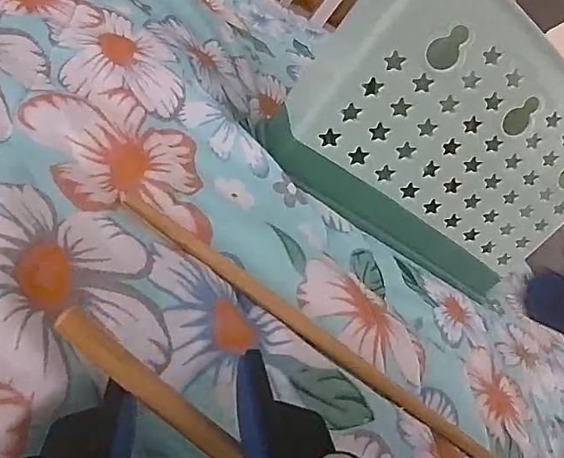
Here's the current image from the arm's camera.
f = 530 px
Looking at this photo, is point x=323, y=69 or point x=28, y=30 farther from where the picture was taken? Answer: point x=323, y=69
Please report the distance between the lens and point x=548, y=21. Use m. Answer: 1.837 m
please estimate depth for point x=287, y=262
Use m. Answer: 0.191 m
Could you check if point x=159, y=178 is closer to the camera than 0.4 m? True or false? Answer: true
Point x=316, y=179 vs point x=435, y=431: is the first one farther from the camera? True or false? Answer: true
